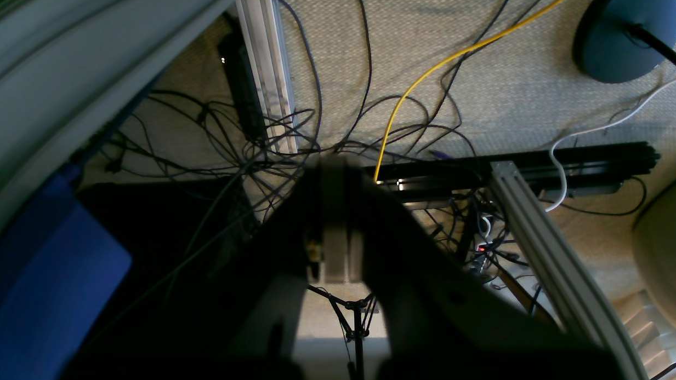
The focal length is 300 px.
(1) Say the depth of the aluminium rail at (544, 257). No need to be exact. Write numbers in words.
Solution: Fifty-nine centimetres
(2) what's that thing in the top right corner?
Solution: it's a dark blue rounded object with a black cable running to it.
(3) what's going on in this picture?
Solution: a dark gripper reaches over a messy tangle of thin black cables, with metal and black rails lying on a beige woven fabric surface.
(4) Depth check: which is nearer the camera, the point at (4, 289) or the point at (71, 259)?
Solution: The point at (4, 289)
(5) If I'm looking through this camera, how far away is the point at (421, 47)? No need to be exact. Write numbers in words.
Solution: Fifty-nine centimetres
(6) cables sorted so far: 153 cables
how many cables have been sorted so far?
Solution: 153 cables have been sorted so far.
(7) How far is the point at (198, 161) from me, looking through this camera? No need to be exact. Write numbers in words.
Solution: Seventy-nine centimetres
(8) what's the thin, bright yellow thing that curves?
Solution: a yellow wire or cable
